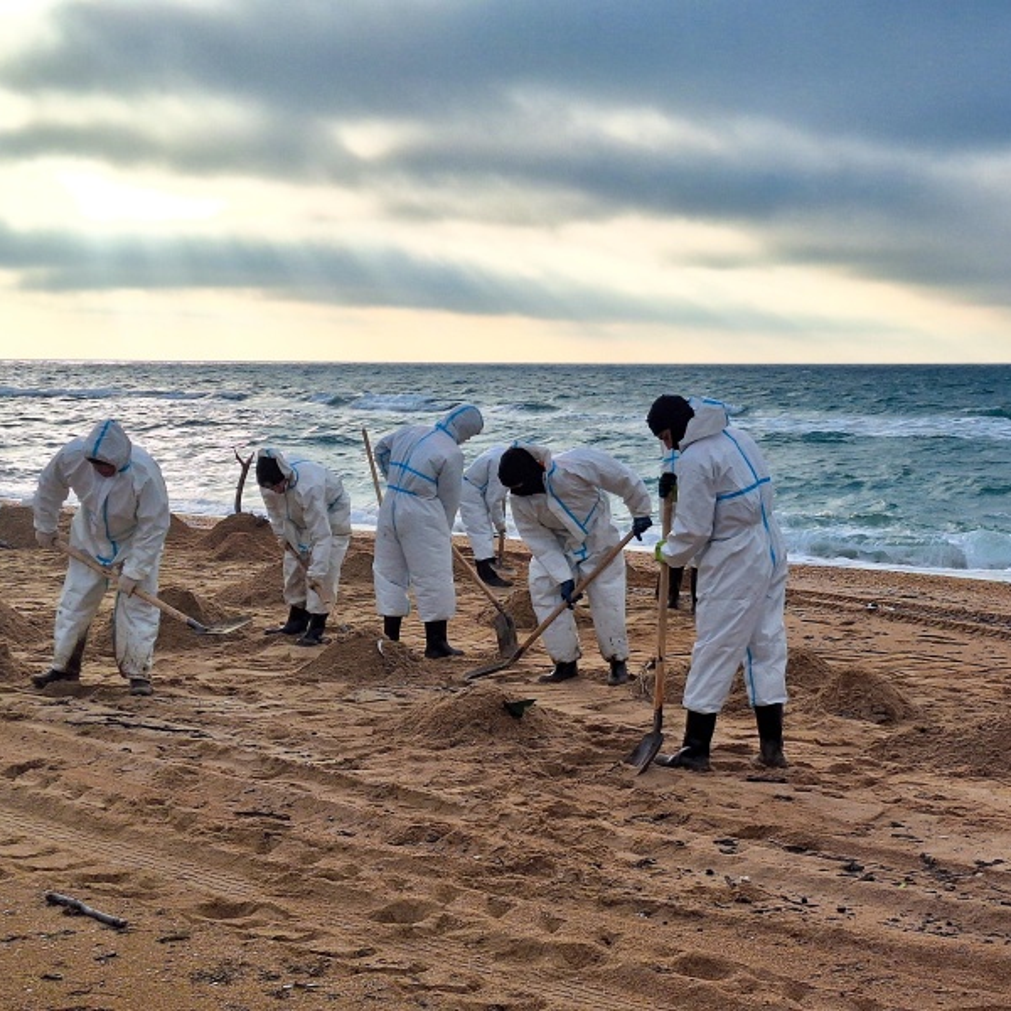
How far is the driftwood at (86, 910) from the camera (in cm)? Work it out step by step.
Endpoints: (44, 895), (127, 927)
Physical size ≈ 25.9 cm
Apparent size = √((127 - 44)² + (927 - 895)²) = 89 px
Focal length ≈ 1230 px
Distance = focal length · physical size / apparent size = 1230 · 25.9 / 89 = 357.9 cm
